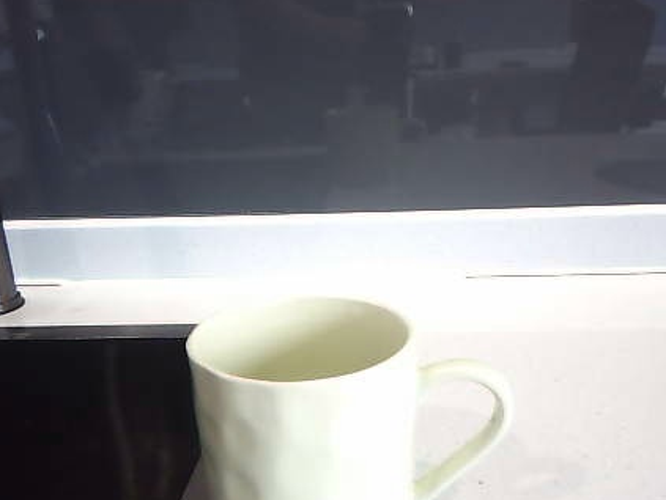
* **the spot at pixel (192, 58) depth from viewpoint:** 0.595 m.
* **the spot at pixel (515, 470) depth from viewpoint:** 0.338 m.
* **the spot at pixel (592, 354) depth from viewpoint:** 0.458 m.
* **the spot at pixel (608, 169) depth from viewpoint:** 0.601 m.
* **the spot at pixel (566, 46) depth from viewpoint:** 0.576 m.
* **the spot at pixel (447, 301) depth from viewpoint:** 0.562 m.
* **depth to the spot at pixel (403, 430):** 0.268 m.
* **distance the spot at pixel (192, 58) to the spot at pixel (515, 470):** 0.418 m.
